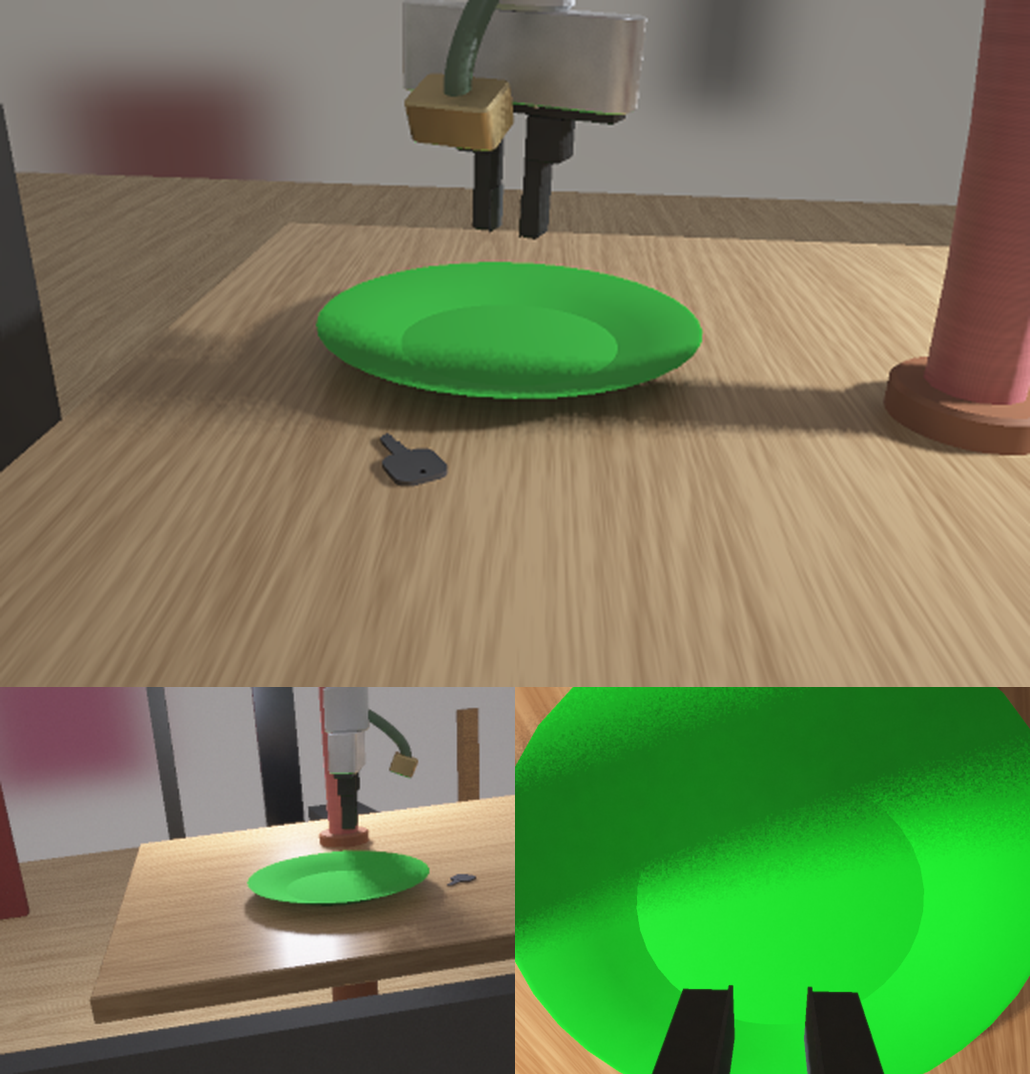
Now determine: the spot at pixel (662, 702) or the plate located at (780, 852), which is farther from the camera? plate located at (780, 852)
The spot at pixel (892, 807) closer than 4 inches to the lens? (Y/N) N
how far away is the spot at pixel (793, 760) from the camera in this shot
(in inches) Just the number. 5.3
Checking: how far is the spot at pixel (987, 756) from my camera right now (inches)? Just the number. 4.9
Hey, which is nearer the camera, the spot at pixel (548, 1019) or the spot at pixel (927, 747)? spot at pixel (927, 747)
